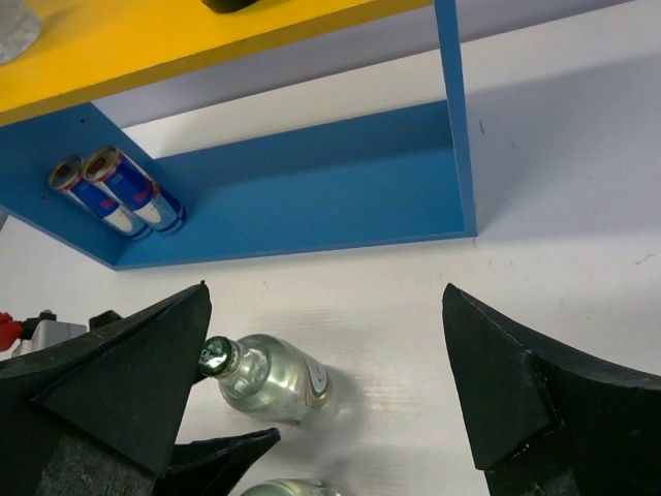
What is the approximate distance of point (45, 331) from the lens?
220 mm

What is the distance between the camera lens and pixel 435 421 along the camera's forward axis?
14.41 inches

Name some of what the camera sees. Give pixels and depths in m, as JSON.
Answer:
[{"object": "cans", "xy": [120, 191], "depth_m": 0.488}, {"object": "white table", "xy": [578, 207], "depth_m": 0.412}, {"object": "shelf", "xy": [309, 196], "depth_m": 0.525}]

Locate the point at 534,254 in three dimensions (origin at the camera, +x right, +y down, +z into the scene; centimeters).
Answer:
(19.5, 0.9, 40.5)

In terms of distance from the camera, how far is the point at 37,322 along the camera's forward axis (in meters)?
0.22

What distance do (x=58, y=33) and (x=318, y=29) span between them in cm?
27.1

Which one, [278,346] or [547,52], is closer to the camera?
[278,346]

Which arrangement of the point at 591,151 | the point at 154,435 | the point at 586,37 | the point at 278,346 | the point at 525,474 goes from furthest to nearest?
the point at 586,37 → the point at 591,151 → the point at 278,346 → the point at 154,435 → the point at 525,474

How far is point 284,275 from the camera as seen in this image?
49.3cm

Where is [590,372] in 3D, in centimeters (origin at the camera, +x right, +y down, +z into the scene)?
(4.5, 2.3, 7.2)

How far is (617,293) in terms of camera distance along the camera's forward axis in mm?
364

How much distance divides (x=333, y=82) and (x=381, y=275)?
340 millimetres

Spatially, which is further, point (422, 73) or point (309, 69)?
point (309, 69)

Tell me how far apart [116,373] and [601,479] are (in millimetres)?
94

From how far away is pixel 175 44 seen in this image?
275mm

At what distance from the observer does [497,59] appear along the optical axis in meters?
0.54

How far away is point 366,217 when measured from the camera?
0.48 m

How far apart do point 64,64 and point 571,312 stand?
482 millimetres
